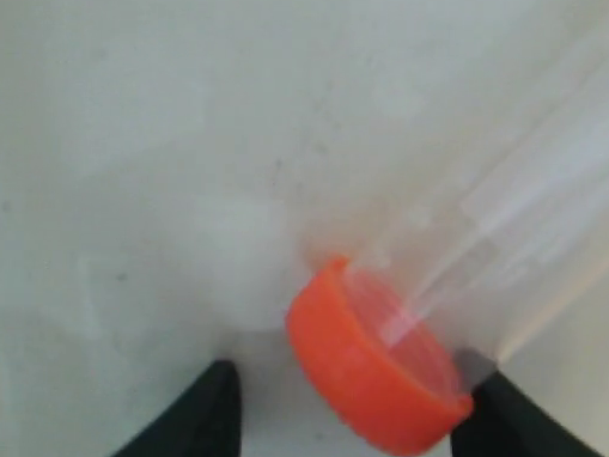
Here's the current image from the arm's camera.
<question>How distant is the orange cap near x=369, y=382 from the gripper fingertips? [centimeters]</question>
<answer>about 3.4 cm</answer>
